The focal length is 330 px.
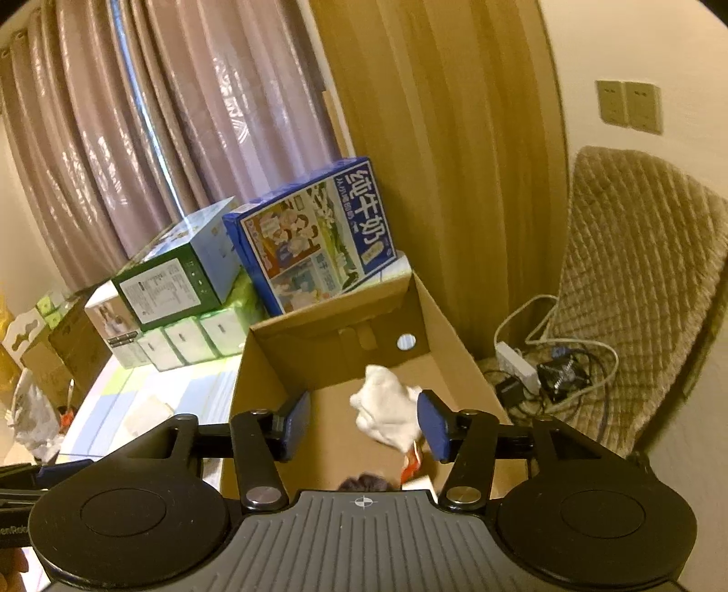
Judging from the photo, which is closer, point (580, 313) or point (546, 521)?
point (546, 521)

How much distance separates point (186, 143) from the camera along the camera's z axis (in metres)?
1.252

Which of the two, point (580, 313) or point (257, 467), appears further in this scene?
point (580, 313)

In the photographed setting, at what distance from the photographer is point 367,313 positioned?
0.412 meters

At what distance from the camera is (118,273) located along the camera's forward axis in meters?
0.504

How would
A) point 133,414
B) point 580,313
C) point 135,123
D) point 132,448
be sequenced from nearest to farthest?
1. point 132,448
2. point 133,414
3. point 580,313
4. point 135,123

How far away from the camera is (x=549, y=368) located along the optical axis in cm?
72.8

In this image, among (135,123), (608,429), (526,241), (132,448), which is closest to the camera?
(132,448)

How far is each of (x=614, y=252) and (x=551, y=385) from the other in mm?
340

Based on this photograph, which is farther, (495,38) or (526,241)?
(526,241)

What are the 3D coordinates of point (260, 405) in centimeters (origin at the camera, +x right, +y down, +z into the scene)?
(-11.2, 9.8, 35.4)

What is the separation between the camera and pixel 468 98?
1.906 feet

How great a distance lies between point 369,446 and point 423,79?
65.7 centimetres

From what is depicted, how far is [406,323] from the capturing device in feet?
1.419

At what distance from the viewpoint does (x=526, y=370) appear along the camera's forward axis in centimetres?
69.7

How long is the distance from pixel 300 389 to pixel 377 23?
2.227ft

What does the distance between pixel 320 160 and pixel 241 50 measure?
0.644 m

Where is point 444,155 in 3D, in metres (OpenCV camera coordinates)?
(0.173, -0.335, 0.649)

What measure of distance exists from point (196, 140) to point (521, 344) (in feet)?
4.931

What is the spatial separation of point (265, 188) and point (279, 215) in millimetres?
983

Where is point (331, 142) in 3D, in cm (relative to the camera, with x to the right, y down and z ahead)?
(-13.1, -73.8, 132.8)

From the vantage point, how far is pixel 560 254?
80.4 cm

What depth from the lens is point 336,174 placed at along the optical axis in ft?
1.858
